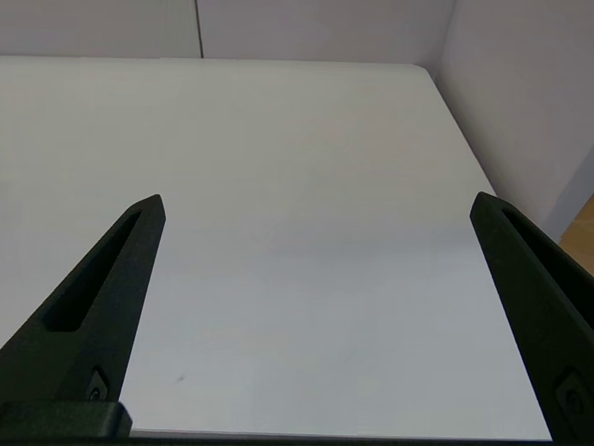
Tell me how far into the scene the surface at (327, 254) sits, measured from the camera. About 35.7 cm.
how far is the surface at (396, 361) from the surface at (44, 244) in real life That's roughly 31.5 cm.
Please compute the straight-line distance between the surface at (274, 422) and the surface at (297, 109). About 41.7 cm, straight-line.
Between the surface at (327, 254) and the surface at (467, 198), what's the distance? roughly 17.6 cm
